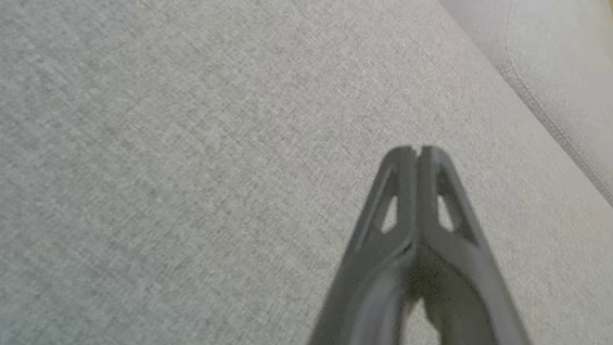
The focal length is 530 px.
- Distance from camera to the spot at (571, 173): does it exceed 0.78 metres? (yes/no)
- no
- Work out how far the spot at (347, 195) is from the camera's viewpoint. Give it in metres. Roughly is fine.
- 0.21 metres
- depth of the spot at (102, 49)
Give it in metres. Roughly is fine.
- 0.18 metres
- Depth of the spot at (216, 344) from the viewer in metres? Roughly is fine.
- 0.16 metres
